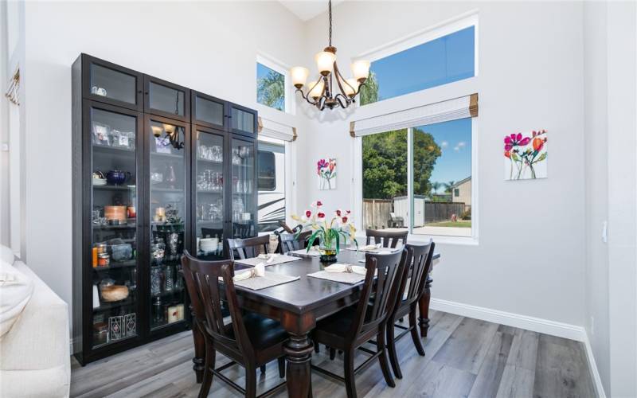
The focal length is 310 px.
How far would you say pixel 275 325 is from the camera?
75.5 inches

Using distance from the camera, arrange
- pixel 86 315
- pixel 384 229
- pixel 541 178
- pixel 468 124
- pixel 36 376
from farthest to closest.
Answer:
pixel 384 229
pixel 468 124
pixel 541 178
pixel 86 315
pixel 36 376

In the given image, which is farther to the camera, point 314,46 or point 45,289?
point 314,46

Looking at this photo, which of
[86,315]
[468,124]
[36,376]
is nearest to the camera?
[36,376]

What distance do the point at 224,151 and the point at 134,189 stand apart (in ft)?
3.12

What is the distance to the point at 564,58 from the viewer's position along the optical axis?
2.83m

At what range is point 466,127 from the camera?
3.53 m

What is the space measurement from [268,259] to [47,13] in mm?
2602

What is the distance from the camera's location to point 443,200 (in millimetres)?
3684

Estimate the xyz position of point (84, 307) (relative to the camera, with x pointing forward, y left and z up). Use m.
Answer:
(2.30, 1.74, -0.81)

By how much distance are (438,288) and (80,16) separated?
436 cm

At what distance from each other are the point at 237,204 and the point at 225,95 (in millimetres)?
1335

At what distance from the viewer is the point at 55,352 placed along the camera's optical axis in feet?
5.01

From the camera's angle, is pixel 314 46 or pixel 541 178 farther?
pixel 314 46

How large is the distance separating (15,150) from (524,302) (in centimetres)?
524

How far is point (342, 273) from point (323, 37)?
154 inches

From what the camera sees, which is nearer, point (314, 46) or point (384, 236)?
point (384, 236)

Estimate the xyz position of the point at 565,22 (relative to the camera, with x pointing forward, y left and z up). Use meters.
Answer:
(2.82, -2.26, 1.61)

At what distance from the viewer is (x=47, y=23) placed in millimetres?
2434

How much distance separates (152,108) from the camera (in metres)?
2.71

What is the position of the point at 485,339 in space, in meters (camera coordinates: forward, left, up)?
(2.78, -1.50, -1.26)

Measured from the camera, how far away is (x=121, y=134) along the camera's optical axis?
2598 millimetres

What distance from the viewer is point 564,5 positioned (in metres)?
2.83
